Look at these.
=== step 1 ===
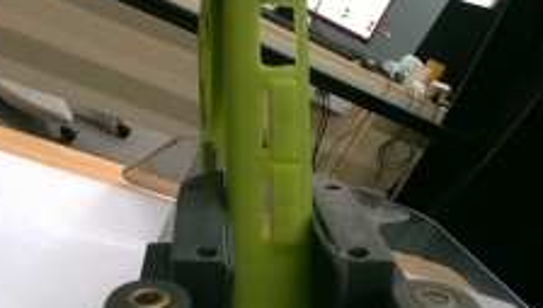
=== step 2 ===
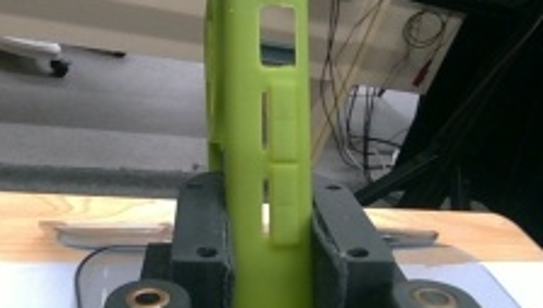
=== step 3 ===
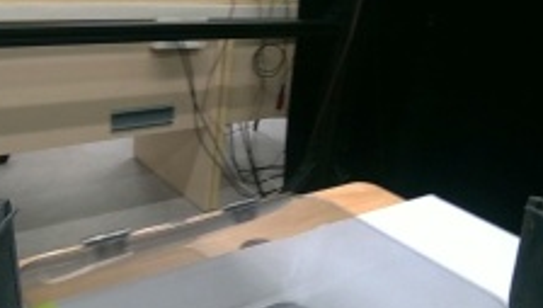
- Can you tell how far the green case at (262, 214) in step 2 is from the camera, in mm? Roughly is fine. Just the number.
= 92
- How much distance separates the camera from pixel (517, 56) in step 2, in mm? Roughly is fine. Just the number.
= 1361
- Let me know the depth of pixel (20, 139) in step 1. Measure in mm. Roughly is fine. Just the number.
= 485
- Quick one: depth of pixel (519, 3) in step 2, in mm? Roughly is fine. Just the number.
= 1320
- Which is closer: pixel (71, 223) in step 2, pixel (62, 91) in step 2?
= pixel (71, 223) in step 2
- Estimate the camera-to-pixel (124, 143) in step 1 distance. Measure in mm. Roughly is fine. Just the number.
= 2203
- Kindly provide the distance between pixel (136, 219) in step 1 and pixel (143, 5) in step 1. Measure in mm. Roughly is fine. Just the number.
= 763
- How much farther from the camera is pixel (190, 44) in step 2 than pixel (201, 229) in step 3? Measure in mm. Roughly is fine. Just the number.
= 1087
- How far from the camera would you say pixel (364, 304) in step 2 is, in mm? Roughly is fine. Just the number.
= 79
